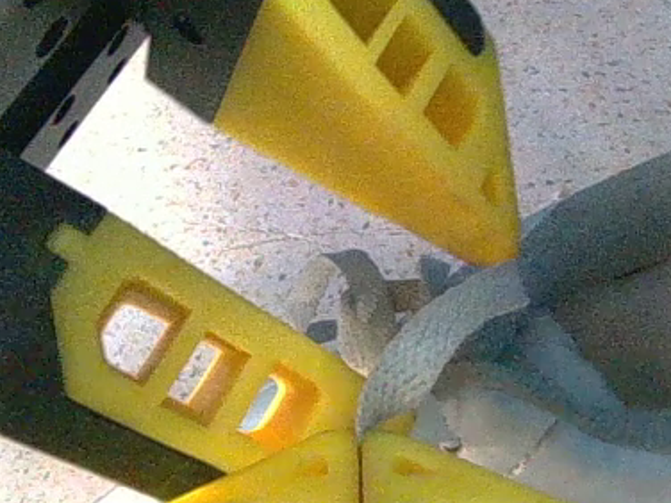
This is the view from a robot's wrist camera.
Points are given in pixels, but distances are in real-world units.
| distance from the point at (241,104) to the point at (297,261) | 17 centimetres |
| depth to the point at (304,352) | 10 centimetres |
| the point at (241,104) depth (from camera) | 12 centimetres |
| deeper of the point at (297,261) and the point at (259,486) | the point at (297,261) |
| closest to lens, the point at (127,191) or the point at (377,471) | the point at (377,471) |
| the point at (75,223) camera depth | 8 centimetres |
